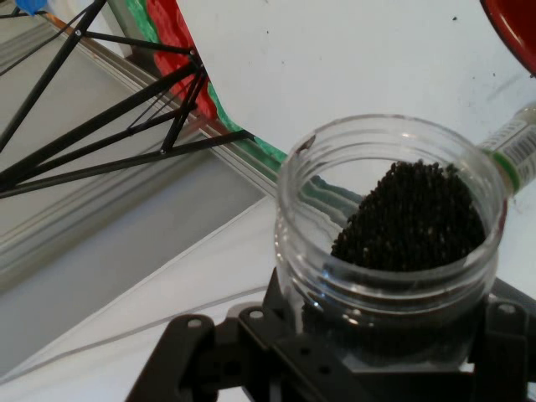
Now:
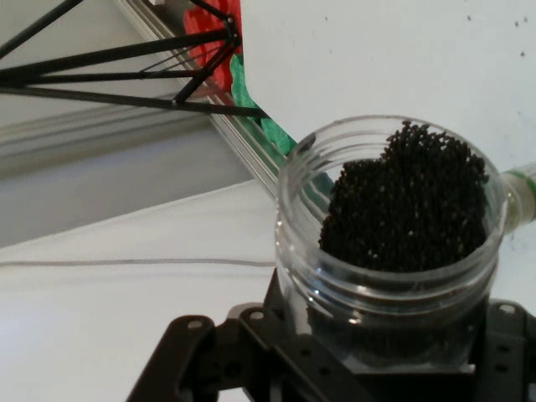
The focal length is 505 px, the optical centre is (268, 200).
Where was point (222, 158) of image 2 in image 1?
[230, 184]
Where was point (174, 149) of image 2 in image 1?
[183, 190]
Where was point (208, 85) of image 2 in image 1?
[197, 116]
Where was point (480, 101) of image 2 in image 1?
[432, 76]
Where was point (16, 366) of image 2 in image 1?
out of view
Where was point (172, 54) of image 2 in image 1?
[154, 100]
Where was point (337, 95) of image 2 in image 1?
[304, 102]
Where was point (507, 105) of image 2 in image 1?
[459, 73]
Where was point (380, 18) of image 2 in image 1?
[313, 19]
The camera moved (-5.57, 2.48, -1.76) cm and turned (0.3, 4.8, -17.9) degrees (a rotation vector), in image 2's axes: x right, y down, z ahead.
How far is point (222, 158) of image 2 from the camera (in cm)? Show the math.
Same point in image 1: (230, 184)
Lens distortion: small
Corrected for the turn = (230, 184) rotated by (-0.3, -4.8, 17.9) degrees = (194, 169)
Shift in x = 194 - 222 = -28 px
Pixels from centre = 194 - 268 = -74 px
Depth = (focal length * move right - pixels from centre * move ahead) / shift = (505 * (-5.57) - (-74) * (-1.76)) / (-28) = (-2812.85 - 130.24) / (-28) = -2943.09 / (-28) = 105.1 cm
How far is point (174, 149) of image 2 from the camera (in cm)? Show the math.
Same point in image 1: (183, 190)
Lens distortion: small
Corrected for the turn = (183, 190) rotated by (-0.3, -4.8, 17.9) degrees = (146, 160)
Shift in x = 146 - 174 = -28 px
Pixels from centre = 146 - 268 = -122 px
Depth = (focal length * move right - pixels from centre * move ahead) / shift = (505 * (-5.57) - (-122) * (-1.76)) / (-28) = (-2812.85 - 214.72) / (-28) = -3027.57 / (-28) = 108.1 cm
